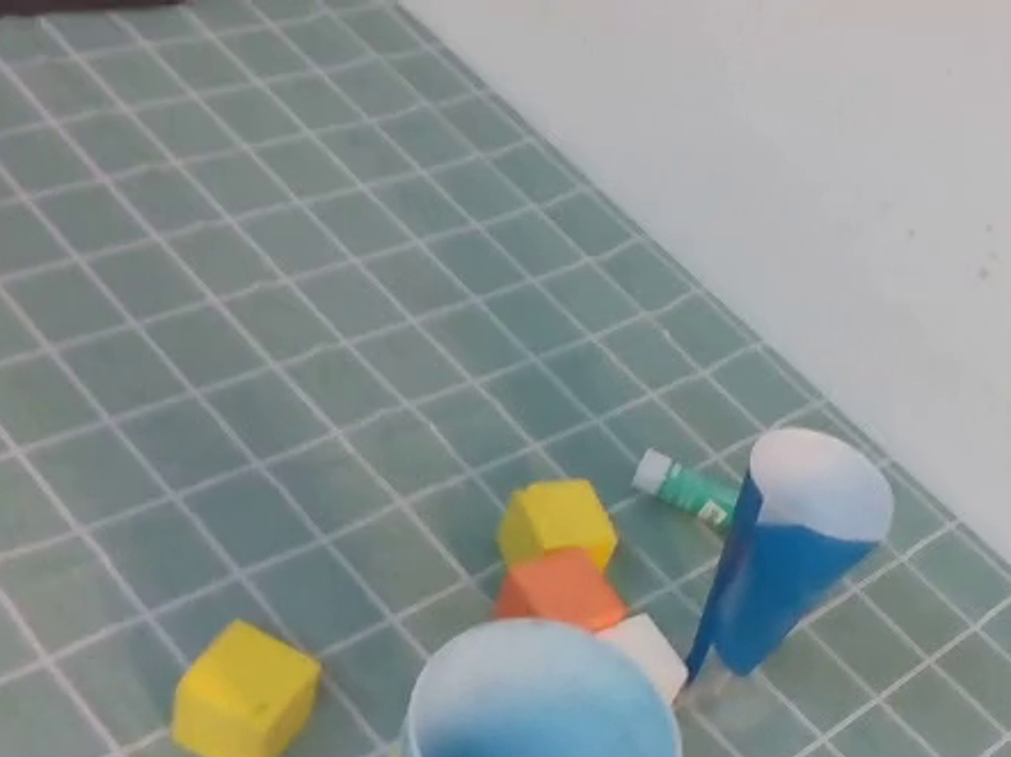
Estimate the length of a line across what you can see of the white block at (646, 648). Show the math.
Actual size ~ 3.6 cm
Endpoints: (621, 623), (683, 684)
Size in the image = sqrt((683 - 621)**2 + (684 - 623)**2) = 87 px
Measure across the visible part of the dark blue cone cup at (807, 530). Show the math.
Actual size ~ 9.4 cm
Endpoints: (770, 653), (836, 439)
Size in the image = sqrt((836 - 770)**2 + (653 - 439)**2) = 224 px
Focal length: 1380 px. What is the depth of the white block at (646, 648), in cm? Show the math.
Depth = focal length * actual size / size in the image = 1380 * 3.6 / 87 = 57.1 cm
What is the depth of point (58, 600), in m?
0.54
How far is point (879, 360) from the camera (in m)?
0.74
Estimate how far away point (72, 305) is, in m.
0.65
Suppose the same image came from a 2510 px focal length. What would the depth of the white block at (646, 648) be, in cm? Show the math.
Depth = focal length * actual size / size in the image = 2510 * 3.6 / 87 = 103.9 cm
